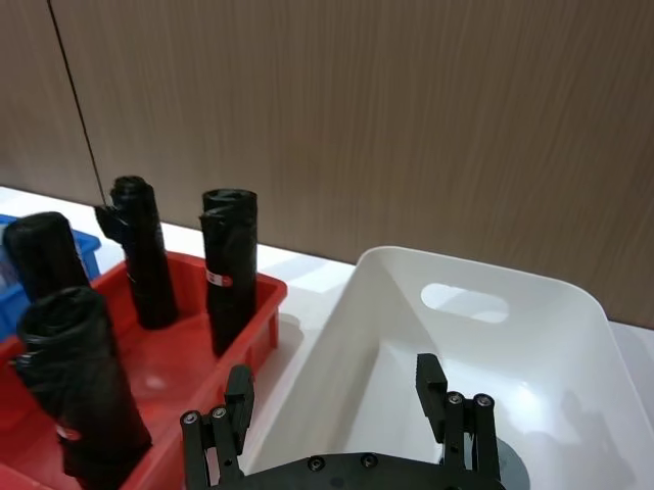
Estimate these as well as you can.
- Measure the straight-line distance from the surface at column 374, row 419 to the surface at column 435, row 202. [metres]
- 0.254 m
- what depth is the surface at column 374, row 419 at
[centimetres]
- 34.8 cm
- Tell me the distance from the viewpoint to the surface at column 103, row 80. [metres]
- 0.545 m
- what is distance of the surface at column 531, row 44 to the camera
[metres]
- 0.370 m
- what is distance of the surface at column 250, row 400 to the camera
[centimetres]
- 15.0 cm
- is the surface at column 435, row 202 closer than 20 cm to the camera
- No
